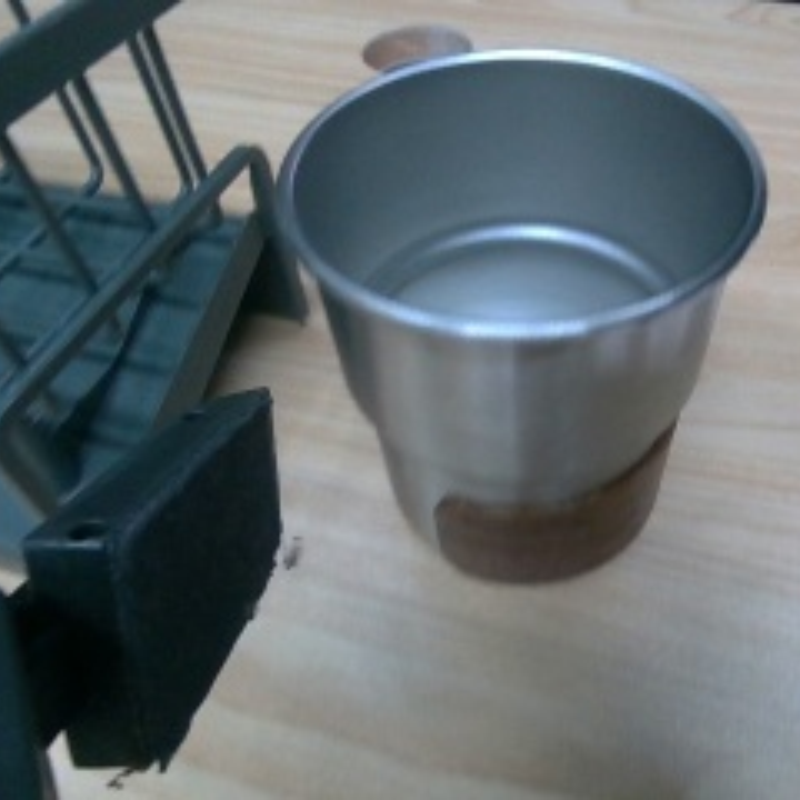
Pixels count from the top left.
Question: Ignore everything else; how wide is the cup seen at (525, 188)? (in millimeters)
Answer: Around 71 mm.

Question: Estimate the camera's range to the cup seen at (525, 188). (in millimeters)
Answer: Around 153 mm.

